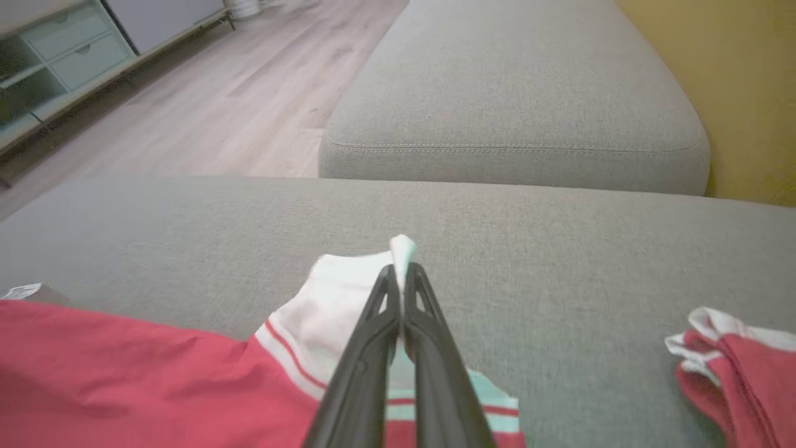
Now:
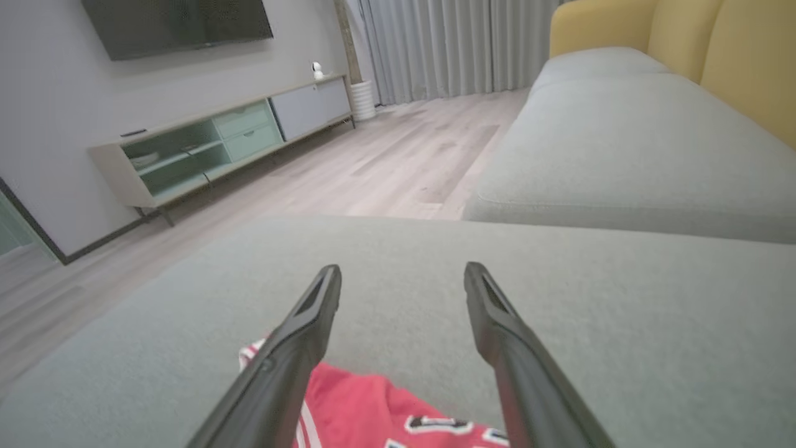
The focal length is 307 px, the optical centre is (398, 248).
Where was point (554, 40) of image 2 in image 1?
out of view
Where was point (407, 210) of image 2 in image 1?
[293, 139]
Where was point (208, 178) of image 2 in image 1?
[38, 118]
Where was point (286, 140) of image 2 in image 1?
[140, 54]
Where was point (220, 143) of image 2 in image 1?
[43, 67]
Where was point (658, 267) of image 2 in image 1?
[464, 248]
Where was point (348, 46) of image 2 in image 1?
out of view
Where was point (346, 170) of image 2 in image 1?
[221, 90]
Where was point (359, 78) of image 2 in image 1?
out of view
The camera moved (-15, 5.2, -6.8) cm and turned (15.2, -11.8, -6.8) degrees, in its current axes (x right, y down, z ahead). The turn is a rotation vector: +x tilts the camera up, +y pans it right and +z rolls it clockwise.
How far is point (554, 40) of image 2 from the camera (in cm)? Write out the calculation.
Match in image 1: out of view, so can't triangulate
Depth ~ 224.6 cm
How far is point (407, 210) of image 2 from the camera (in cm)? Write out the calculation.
Match in image 1: (293, 139)
Lens distortion: small
With the camera's turn undone = (293, 139) rotated by (-15.2, 11.8, 6.8) degrees = (371, 221)
Parallax in x = 371 - 407 = -36 px
Pixels from centre = 371 - 398 = -27 px
Depth = (focal length * move right - pixels from centre * move ahead) / parallax = (307 * (-15) - (-27) * (-6.8)) / (-36) = (-4605 - 183.6) / (-36) = -4788.6 / (-36) = 133.0 cm
